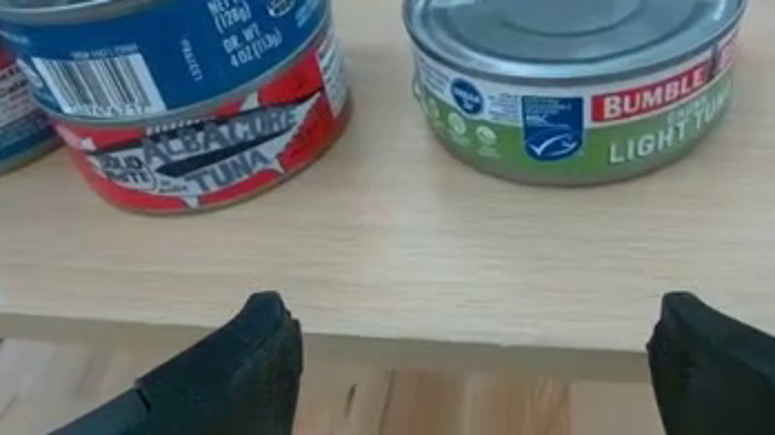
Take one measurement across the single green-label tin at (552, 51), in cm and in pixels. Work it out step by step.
Physical span ≈ 7.4 cm
Edges: (414, 51), (733, 51)
Span in pixels = 733 − 414 = 319 px
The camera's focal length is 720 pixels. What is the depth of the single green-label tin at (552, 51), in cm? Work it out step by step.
Distance = focal length × physical span ÷ span in pixels = 720 × 7.4 ÷ 319 = 16.7 cm
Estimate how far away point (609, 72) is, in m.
0.156
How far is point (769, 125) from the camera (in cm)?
18.3
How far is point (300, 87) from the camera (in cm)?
18.6
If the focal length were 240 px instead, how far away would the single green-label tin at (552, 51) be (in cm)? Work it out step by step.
Distance = focal length × physical span ÷ span in pixels = 240 × 7.4 ÷ 319 = 5.6 cm
